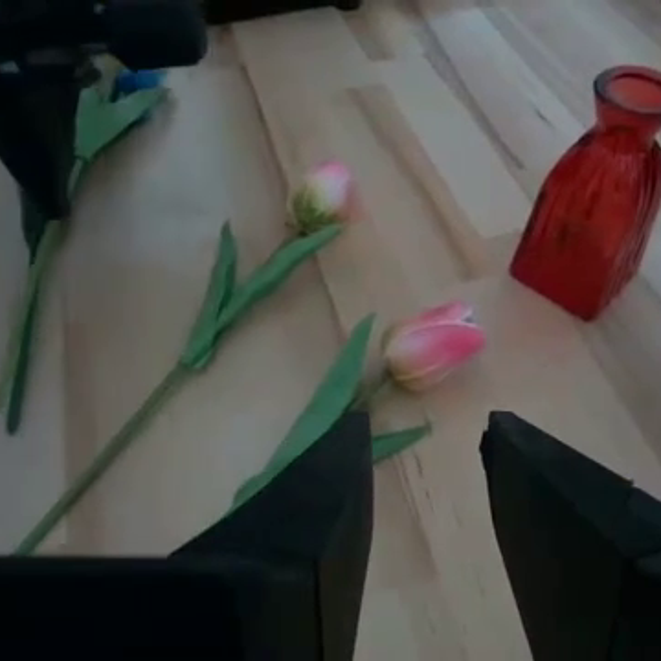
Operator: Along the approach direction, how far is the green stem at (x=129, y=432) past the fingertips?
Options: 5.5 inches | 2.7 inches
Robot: 5.5 inches
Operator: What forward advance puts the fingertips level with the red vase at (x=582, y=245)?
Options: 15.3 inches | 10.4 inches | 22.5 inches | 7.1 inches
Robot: 7.1 inches
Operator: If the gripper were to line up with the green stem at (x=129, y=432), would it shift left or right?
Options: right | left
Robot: left
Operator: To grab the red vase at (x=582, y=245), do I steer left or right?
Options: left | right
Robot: right
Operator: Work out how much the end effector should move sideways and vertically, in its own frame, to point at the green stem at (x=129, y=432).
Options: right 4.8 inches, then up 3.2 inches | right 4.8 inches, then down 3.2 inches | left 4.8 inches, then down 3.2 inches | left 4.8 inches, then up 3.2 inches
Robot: left 4.8 inches, then down 3.2 inches
